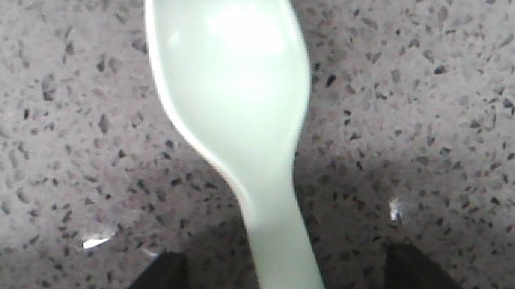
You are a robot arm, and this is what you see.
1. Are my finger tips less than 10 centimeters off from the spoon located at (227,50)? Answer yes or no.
yes
